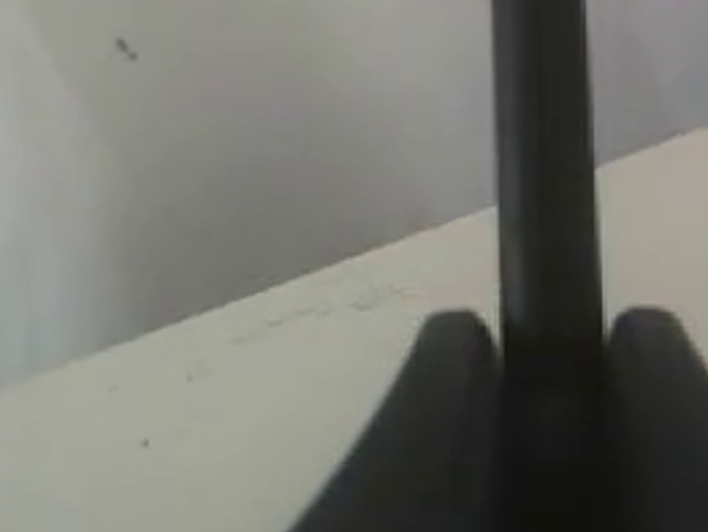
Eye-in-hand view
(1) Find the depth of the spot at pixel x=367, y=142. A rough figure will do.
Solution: Around 25 inches
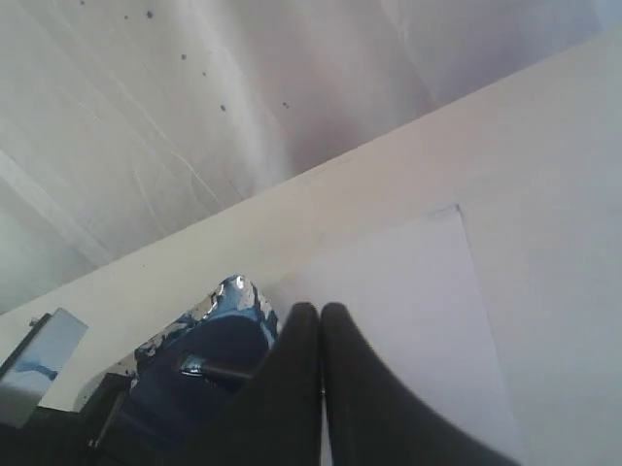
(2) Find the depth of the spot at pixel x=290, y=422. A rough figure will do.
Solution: Around 3 inches
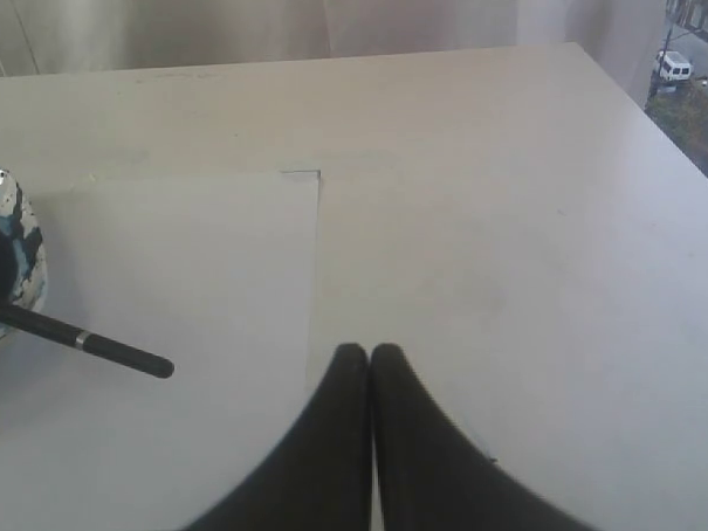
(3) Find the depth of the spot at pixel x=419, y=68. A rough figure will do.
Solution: Around 26 inches
